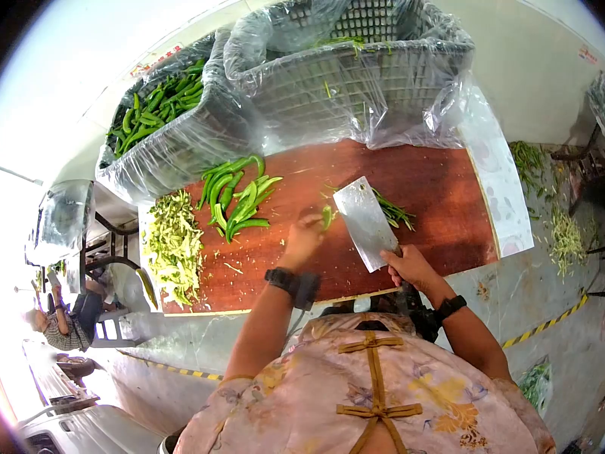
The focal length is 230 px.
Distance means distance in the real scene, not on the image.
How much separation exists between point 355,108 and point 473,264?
45.8cm

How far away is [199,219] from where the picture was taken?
63.6 centimetres

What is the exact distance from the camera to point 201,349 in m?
1.323

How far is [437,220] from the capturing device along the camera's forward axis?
0.475 m

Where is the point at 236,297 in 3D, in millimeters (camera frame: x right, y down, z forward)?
(-172, 180, 565)

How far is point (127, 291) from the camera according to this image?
153.1cm

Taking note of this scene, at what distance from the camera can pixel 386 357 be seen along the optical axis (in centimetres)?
22.7

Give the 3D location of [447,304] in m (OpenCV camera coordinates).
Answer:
(0.245, 0.129, 0.322)

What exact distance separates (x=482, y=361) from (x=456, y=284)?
992mm

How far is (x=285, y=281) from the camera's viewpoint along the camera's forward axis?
0.409 m

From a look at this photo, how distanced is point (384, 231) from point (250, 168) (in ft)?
1.307

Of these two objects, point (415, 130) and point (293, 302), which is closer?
point (293, 302)

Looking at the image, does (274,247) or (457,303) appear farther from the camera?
(274,247)

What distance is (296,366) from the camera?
0.784ft

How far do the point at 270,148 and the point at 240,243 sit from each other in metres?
0.269

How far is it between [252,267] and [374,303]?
80.1 cm

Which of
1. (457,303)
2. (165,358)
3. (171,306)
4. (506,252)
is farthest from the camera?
(165,358)

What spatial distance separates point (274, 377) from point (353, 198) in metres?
0.349

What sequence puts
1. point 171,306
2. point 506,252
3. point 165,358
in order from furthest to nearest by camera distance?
point 165,358
point 171,306
point 506,252

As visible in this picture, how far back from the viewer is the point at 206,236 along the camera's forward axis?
615mm

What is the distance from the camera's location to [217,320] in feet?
4.342

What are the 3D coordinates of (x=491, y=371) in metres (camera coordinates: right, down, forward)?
(0.279, 0.211, 0.206)
